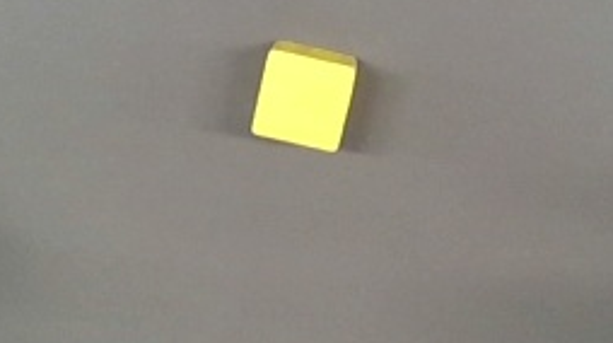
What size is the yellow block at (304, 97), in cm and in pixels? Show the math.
Actual span ≈ 5.5 cm
Opposite edges: (294, 146), (315, 49)
Apparent span = sqrt((315 - 294)^2 + (146 - 49)^2) = 99 px
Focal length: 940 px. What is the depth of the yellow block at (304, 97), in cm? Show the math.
Distance from the camera = focal length * actual span / apparent span = 940 * 5.5 / 99 = 52.2 cm
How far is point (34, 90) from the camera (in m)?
0.57
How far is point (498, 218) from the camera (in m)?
0.57
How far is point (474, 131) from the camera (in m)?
0.56
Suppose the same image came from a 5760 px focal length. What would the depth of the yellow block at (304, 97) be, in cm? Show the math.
Distance from the camera = focal length * actual span / apparent span = 5760 * 5.5 / 99 = 320.0 cm
